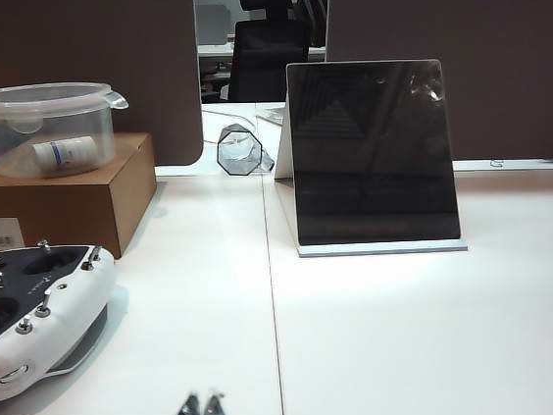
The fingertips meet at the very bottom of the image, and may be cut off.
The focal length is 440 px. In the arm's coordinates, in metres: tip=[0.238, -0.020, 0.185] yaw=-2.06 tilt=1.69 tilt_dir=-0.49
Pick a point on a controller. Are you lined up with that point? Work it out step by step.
Controller: at (5, 312)
Spot straight below the gripper: below the picture
Error right in the picture ≈ -0.168 m
Error up in the picture ≈ 0.205 m
Picture right, in the arm's axes = (cos(yaw), sin(yaw)) = (cos(-2.06), sin(-2.06)) = (-0.470, -0.883)
Picture up, in the arm's axes = (-sin(yaw), cos(yaw)) = (0.883, -0.470)
Move = error right × picture right + error up × picture up = -0.168 × (-0.470, -0.883) + 0.205 × (0.883, -0.470) = (0.260, 0.052) m
Goal = tip + move = (0.238, -0.020) + (0.260, 0.052) = (0.498, 0.032) m
Distance to move = √(0.260² + 0.052²) = 0.265 m
Lined up (within 0.02 m)? 0.265 ≥ 0.02, so no
